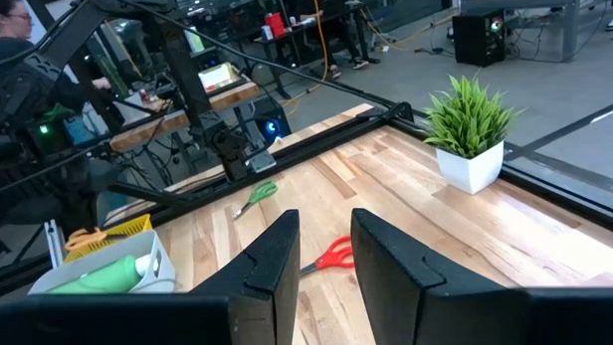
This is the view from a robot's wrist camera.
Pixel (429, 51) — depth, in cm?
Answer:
about 478.0 cm
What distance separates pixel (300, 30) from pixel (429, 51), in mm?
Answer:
about 1937 mm
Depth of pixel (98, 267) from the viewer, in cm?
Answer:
about 50.1 cm
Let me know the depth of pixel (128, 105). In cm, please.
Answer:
about 172.2 cm
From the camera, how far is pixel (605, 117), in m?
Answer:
about 2.269 m
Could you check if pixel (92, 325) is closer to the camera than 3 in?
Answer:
yes
